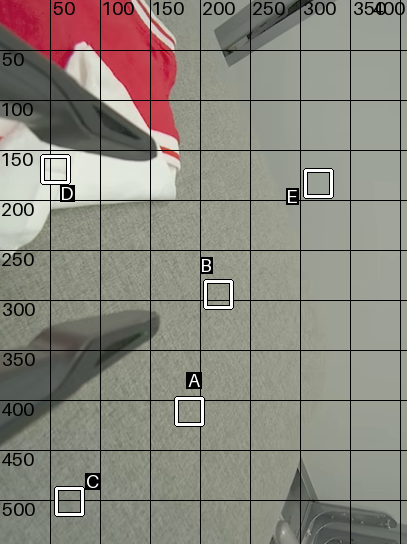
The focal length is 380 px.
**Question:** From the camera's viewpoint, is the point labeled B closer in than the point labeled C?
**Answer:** No.

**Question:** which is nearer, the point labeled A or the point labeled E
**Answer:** The point labeled A.

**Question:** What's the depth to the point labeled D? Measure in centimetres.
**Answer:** Around 14.3 cm.

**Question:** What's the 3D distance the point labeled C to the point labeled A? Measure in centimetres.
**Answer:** Around 8.0 cm.

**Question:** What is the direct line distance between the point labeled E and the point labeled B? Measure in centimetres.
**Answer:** Around 45.4 cm.

